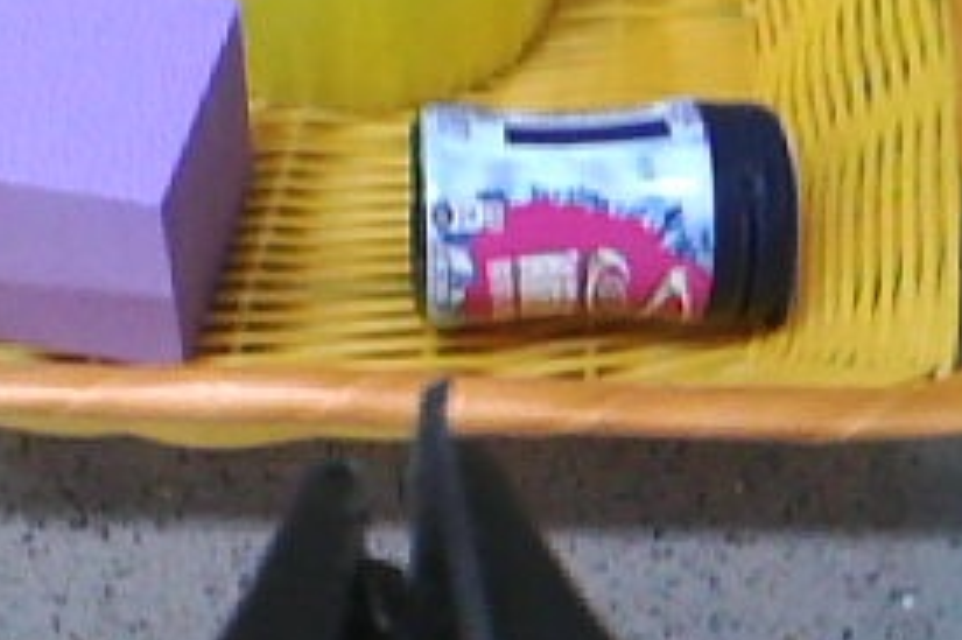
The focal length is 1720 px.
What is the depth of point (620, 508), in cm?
36.2
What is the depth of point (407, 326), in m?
0.385
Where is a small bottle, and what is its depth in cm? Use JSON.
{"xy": [648, 211], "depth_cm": 35.1}
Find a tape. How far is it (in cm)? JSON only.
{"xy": [362, 15], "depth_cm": 39.9}
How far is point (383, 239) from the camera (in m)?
0.402
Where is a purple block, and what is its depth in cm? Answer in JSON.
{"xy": [68, 148], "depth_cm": 34.1}
